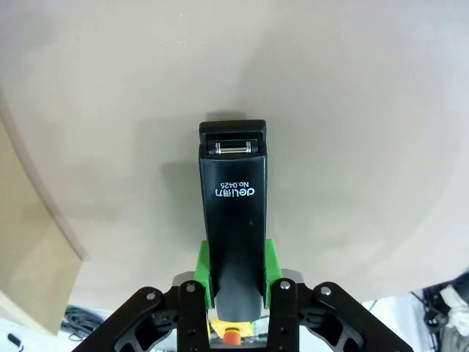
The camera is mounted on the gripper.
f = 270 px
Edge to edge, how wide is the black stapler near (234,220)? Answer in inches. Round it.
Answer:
1 inch
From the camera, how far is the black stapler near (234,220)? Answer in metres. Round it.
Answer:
0.12 metres
